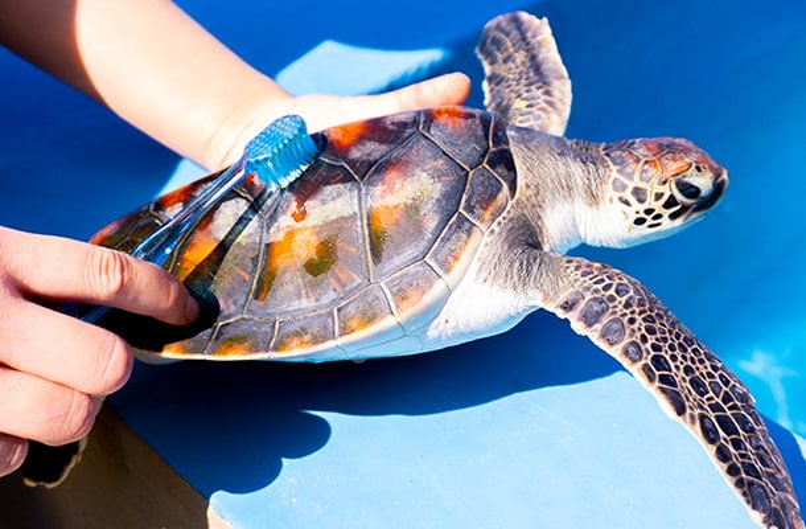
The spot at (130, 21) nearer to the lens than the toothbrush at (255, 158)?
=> No
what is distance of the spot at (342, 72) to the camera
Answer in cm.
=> It's about 70.3 cm away.
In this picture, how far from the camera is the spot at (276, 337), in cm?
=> About 50.0 cm from the camera.
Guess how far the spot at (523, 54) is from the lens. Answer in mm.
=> It's about 672 mm away.
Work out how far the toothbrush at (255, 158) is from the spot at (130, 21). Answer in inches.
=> Approximately 6.2 in.
